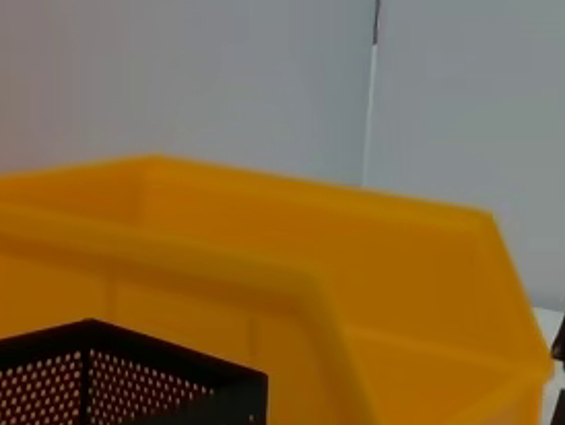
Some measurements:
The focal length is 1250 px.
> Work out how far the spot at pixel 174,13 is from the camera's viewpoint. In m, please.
It's 0.670 m away.
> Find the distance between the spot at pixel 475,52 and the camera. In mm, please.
It's 835 mm away.
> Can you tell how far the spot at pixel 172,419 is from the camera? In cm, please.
Roughly 30.3 cm from the viewpoint.
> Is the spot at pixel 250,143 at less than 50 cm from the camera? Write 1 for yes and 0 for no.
0
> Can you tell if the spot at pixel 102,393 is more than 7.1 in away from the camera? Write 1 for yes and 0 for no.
1
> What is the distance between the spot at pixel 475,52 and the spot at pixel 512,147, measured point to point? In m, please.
About 0.069 m apart.
